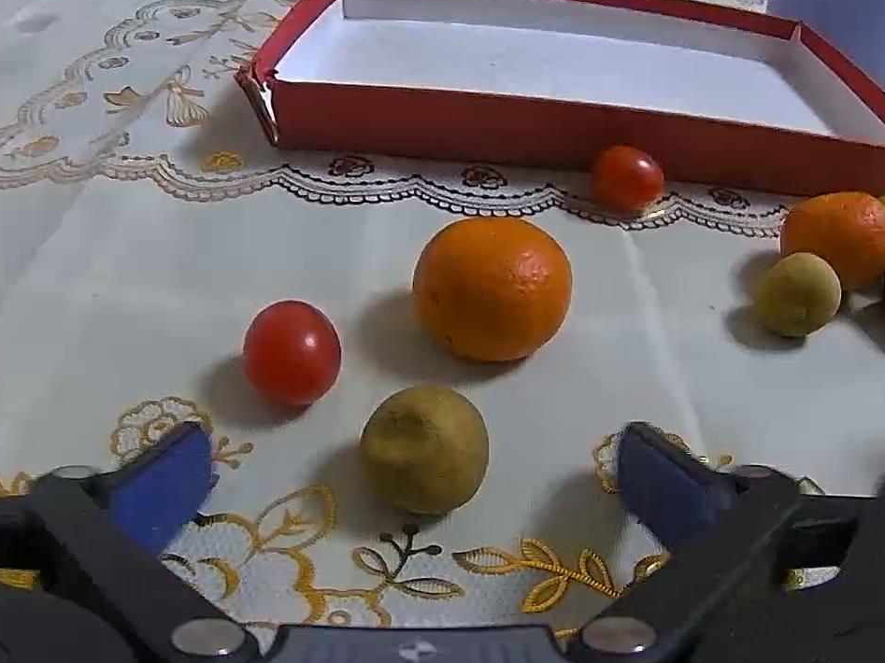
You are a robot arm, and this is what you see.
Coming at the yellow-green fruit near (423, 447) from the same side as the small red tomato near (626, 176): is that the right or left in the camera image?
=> Right
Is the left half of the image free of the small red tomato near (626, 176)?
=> Yes
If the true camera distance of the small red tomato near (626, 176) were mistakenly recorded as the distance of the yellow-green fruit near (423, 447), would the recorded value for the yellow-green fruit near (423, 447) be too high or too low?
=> Too high
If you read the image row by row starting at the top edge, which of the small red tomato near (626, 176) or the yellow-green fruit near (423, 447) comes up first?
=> The small red tomato
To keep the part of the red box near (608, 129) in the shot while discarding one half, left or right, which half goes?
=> Left
